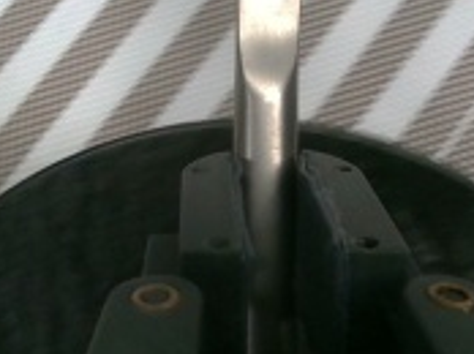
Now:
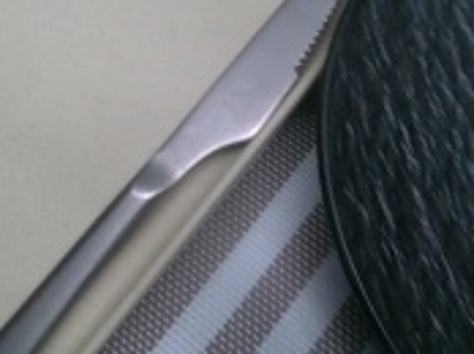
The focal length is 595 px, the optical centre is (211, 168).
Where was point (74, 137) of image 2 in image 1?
out of view
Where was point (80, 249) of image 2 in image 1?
out of view
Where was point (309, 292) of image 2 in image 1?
out of view
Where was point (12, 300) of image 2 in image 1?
out of view
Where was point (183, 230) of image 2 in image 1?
out of view
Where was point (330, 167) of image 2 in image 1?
out of view
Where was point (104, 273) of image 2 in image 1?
out of view
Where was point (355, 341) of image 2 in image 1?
out of view
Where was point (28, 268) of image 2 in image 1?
out of view
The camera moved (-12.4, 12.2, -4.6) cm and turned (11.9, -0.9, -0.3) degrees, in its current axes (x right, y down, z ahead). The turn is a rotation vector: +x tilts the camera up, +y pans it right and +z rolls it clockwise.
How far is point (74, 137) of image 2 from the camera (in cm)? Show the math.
In image 1: out of view, so can't triangulate
Depth by eye ≈ 18.9 cm
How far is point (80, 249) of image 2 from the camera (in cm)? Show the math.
In image 1: out of view, so can't triangulate
Depth by eye ≈ 17.5 cm
